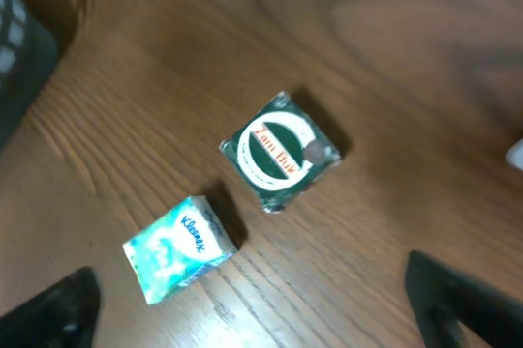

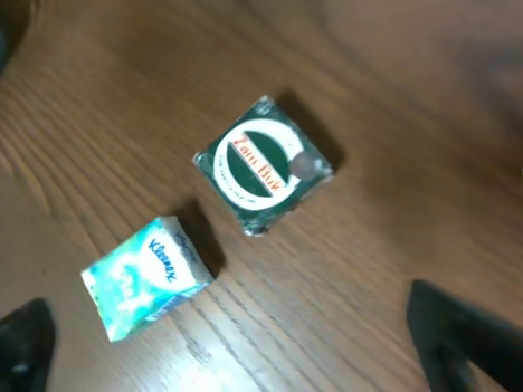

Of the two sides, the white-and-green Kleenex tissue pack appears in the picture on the left.
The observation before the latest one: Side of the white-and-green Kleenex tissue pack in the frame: left.
